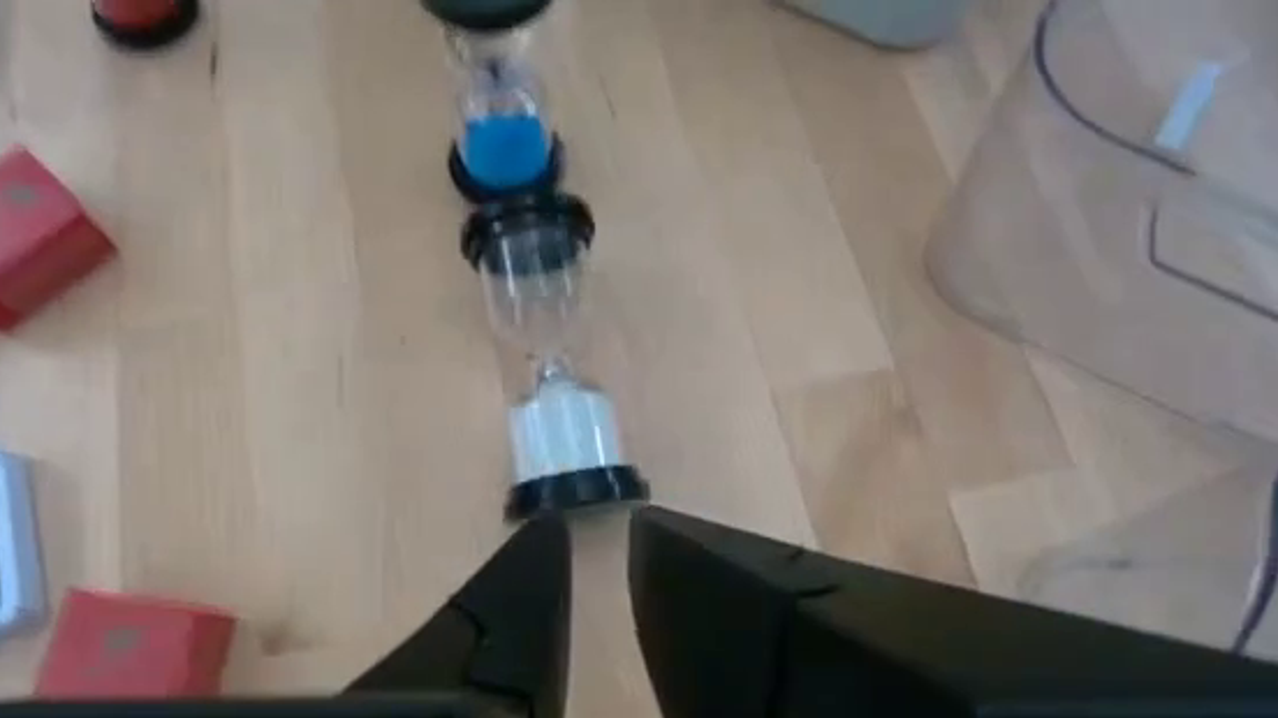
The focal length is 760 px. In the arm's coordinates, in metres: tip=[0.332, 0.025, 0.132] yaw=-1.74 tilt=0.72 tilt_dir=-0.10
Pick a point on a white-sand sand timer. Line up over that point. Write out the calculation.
White-sand sand timer: at (526, 235)
Going straight down, the gripper lands at: (595, 628)
Error right in the picture ~ -0.021 m
Error up in the picture ~ 0.129 m
Picture right, in the arm's axes = (cos(yaw), sin(yaw)) = (cos(-1.74), sin(-1.74)) = (-0.168, -0.986)
Picture up, in the arm's axes = (-sin(yaw), cos(yaw)) = (0.986, -0.168)
Move = error right * picture right + error up * picture up = -0.021 * (-0.168, -0.986) + 0.129 * (0.986, -0.168) = (0.131, -0.001) m
Target = tip + move = (0.332, 0.025) + (0.131, -0.001) = (0.463, 0.024) m
Length of the move = sqrt(0.131**2 + (-0.001)**2) = 0.131 m
Lined up before the move (within 0.02 m)? 0.131 >= 0.02, so no
